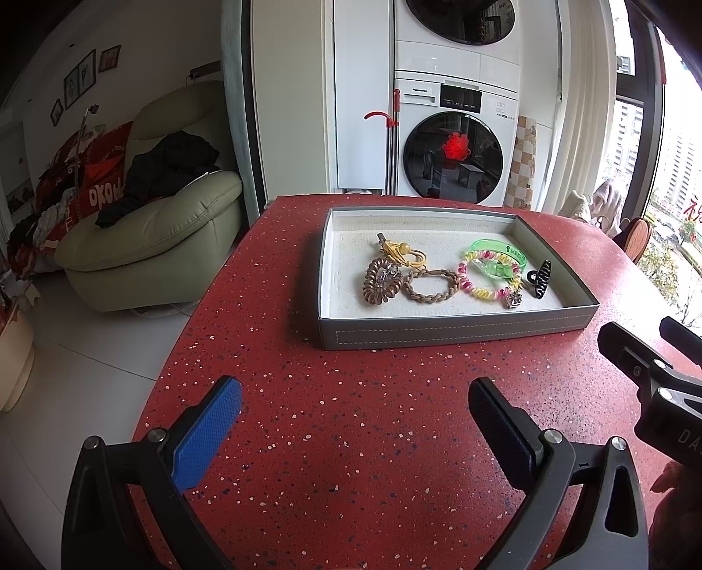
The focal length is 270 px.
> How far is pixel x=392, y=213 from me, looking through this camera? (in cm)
The camera is 35.5 centimetres from pixel x=392, y=213.
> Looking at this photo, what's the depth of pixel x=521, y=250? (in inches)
Close to 13.1 inches.
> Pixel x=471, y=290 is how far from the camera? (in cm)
I'd say 25.9 centimetres.
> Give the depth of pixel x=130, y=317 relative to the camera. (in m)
Depth: 0.981 metres.
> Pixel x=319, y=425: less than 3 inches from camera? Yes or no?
No
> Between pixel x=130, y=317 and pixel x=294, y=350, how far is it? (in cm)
128.5 centimetres
